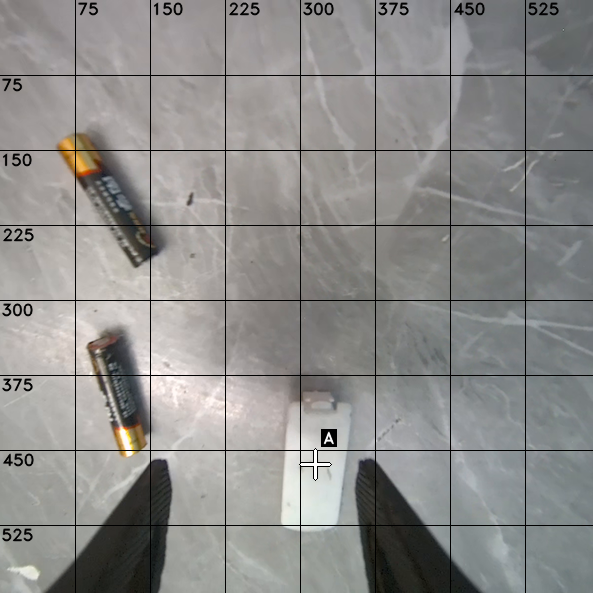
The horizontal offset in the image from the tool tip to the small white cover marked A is 0.020 meters to the right.
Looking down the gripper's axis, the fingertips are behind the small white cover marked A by 0.027 meters.
